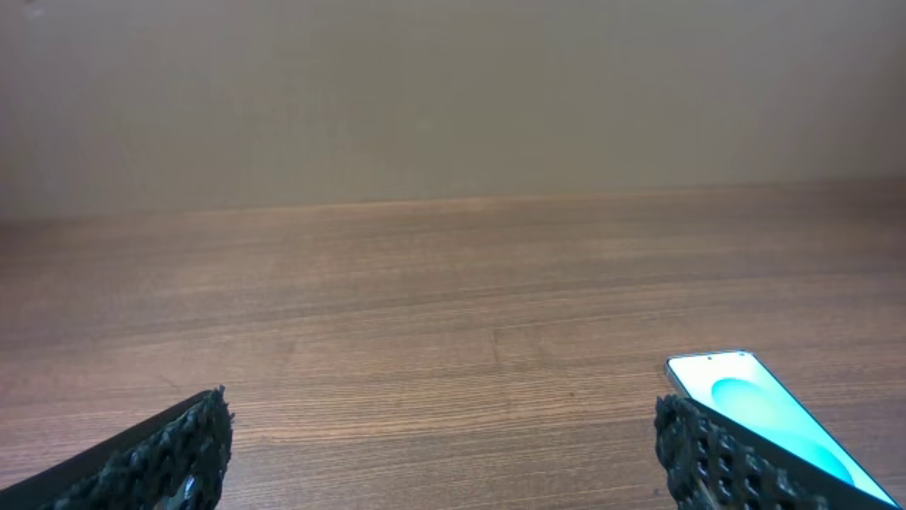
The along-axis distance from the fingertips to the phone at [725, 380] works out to 183 mm.
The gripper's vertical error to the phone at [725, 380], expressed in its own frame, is 150 mm down.
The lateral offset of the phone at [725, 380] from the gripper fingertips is 195 mm right.
